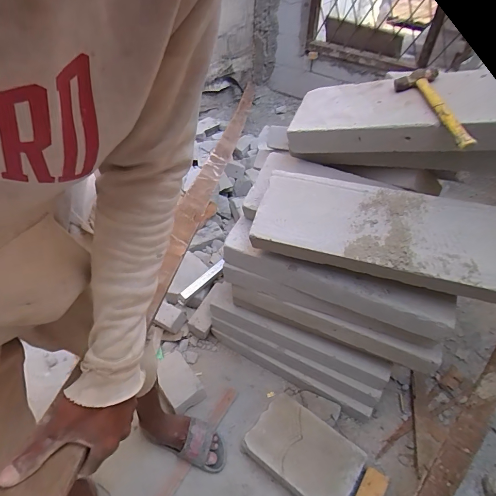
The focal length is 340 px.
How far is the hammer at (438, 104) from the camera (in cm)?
72.4
